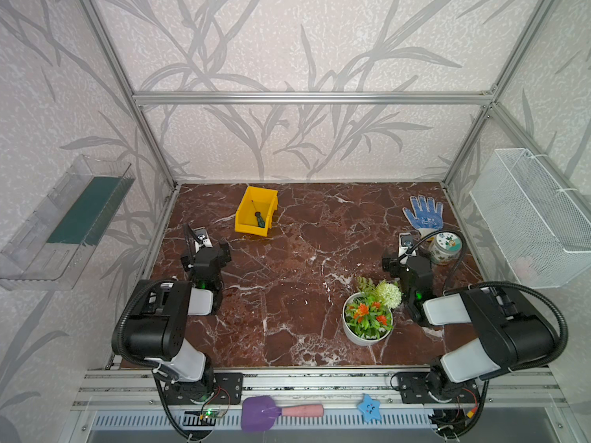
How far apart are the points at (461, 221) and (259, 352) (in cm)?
91.1
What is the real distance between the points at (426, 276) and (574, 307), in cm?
38.1
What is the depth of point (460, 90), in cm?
96.8
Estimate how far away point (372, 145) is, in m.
1.148
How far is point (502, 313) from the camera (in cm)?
52.4
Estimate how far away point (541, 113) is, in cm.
81.1
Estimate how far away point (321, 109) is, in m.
1.028
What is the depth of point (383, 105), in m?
1.017
